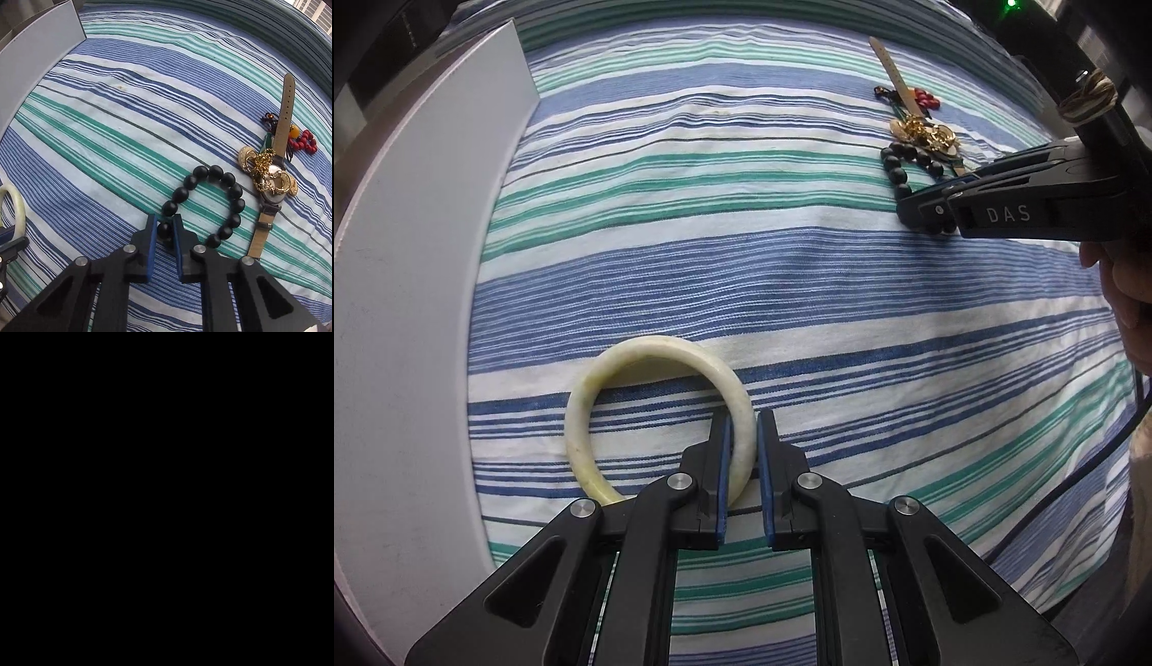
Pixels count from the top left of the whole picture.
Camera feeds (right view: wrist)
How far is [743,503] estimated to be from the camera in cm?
11.4

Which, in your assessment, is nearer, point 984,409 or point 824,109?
point 984,409

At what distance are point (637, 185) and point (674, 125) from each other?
58 millimetres

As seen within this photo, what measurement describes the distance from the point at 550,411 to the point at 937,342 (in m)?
0.189

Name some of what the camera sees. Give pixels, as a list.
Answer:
- pale jade bangle (621, 369)

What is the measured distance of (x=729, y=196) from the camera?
0.154m

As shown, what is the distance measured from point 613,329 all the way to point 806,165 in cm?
14.3

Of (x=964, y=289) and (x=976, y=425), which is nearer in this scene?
(x=976, y=425)

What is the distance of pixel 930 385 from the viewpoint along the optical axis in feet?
0.441

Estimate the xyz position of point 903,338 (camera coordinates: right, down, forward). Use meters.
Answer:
(0.080, 0.000, 0.141)

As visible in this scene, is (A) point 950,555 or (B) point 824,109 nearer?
(A) point 950,555

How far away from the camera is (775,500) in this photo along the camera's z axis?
0.071 m

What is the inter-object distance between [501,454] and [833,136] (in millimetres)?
271

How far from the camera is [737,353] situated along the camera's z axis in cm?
13.1

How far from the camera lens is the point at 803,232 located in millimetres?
151

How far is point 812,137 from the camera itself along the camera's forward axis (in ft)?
0.575

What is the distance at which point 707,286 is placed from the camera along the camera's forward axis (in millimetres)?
139

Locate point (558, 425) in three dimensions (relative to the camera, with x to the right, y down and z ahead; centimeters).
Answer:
(-7.8, 3.7, 11.6)
